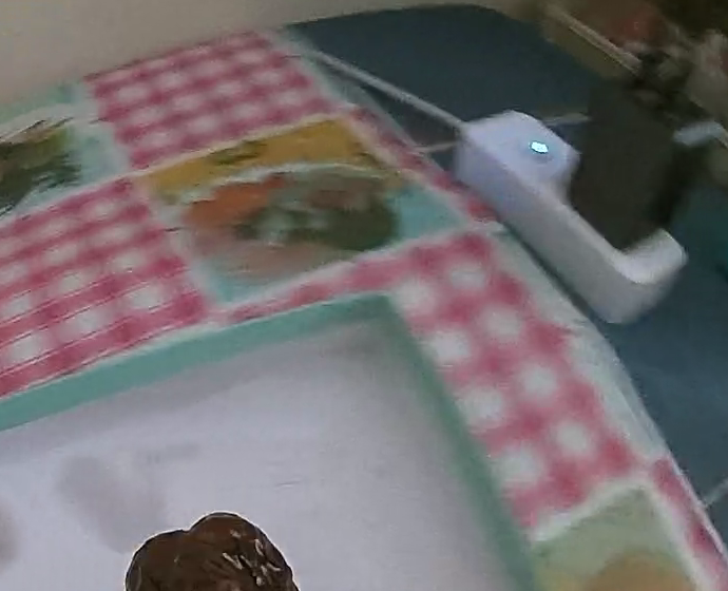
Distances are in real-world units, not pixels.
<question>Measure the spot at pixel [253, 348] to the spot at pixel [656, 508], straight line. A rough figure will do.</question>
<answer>approx. 164mm</answer>
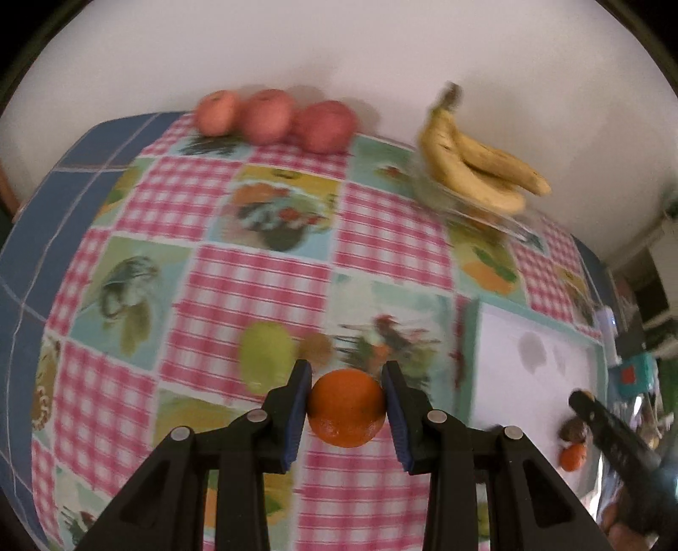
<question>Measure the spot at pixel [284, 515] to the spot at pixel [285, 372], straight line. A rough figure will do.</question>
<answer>approx. 117mm</answer>
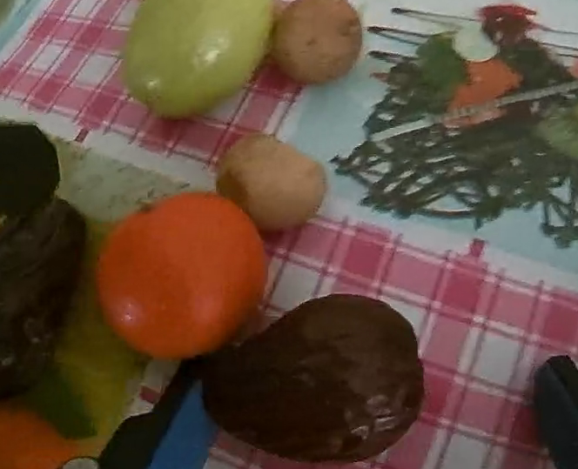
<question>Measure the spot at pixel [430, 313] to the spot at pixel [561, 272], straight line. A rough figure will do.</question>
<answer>approx. 36mm</answer>
